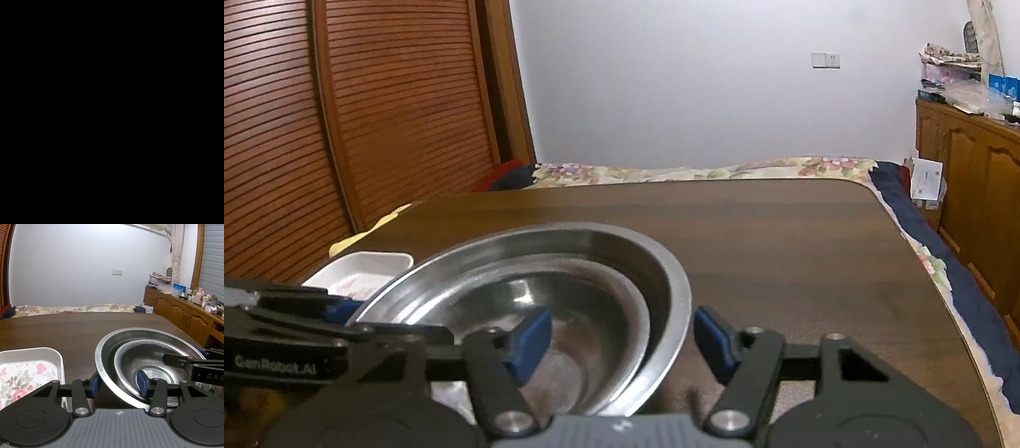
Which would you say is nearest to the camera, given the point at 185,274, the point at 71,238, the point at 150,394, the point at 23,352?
the point at 150,394

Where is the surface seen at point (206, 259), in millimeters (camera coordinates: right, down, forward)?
(1391, -1194, 1287)

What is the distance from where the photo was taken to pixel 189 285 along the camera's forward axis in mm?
1676

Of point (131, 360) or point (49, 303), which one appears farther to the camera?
point (49, 303)

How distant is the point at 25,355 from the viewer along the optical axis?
18.3 centimetres

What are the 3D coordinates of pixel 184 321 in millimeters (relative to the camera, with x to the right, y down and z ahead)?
(872, -190, 1371)

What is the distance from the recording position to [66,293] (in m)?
1.962

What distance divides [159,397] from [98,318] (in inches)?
14.22

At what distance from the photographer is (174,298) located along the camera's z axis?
1534 mm

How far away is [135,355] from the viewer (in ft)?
0.643

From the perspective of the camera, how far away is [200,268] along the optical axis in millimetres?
1441

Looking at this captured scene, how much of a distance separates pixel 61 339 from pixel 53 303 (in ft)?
6.537

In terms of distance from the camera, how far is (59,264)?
5.573 feet

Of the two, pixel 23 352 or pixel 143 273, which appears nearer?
pixel 23 352

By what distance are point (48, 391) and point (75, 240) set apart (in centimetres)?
222.5

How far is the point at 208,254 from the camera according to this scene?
3.993 ft

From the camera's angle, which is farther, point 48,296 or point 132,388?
point 48,296

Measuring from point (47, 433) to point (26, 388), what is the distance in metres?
0.141

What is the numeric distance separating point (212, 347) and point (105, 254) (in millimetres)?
2045

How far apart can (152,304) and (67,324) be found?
1968 millimetres

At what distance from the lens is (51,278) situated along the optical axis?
69.57 inches

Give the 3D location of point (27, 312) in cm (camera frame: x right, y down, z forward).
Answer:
(-85.4, -24.6, 108.3)

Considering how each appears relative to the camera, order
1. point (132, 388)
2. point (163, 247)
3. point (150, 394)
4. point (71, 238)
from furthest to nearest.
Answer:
point (163, 247) → point (71, 238) → point (132, 388) → point (150, 394)
